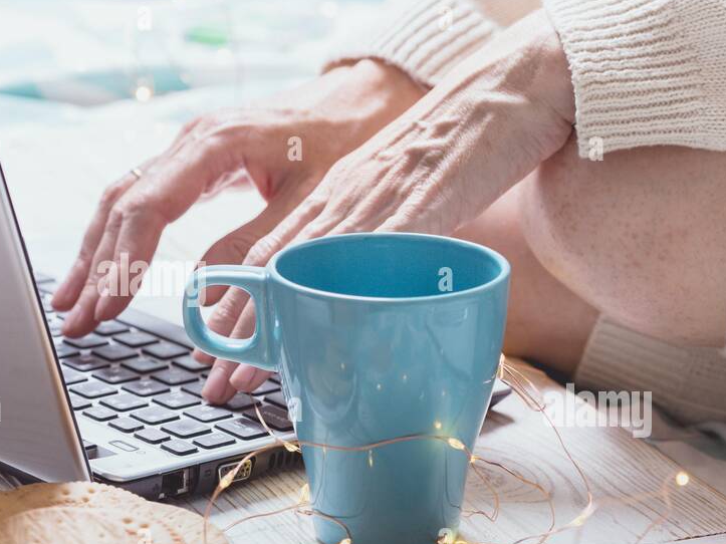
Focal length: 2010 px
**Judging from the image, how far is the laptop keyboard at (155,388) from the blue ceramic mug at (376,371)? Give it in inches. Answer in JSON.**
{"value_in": 7.6}

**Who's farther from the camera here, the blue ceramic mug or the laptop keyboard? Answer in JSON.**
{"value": "laptop keyboard"}

